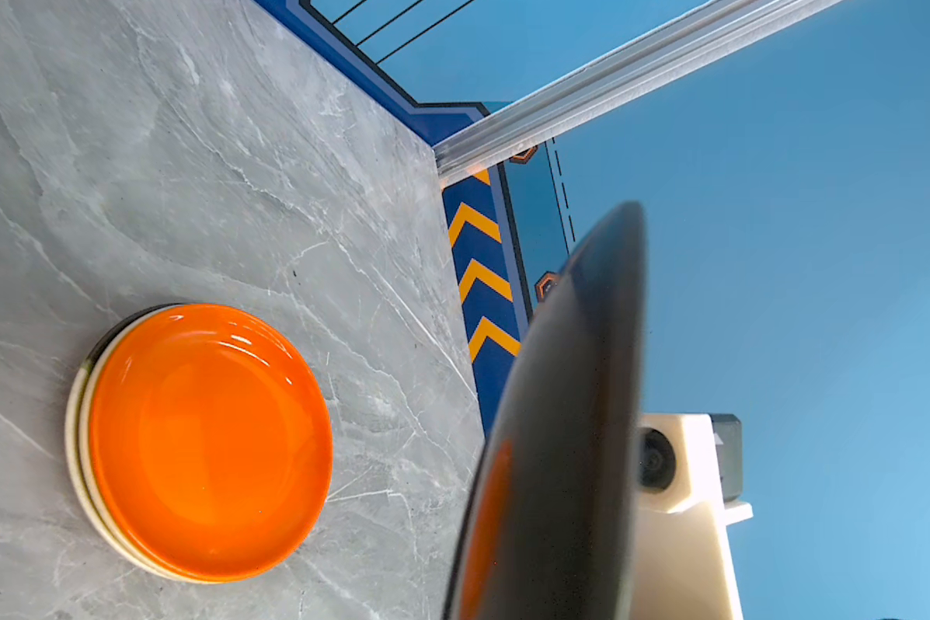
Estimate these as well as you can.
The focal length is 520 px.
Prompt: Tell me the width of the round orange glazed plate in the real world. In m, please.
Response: about 0.158 m

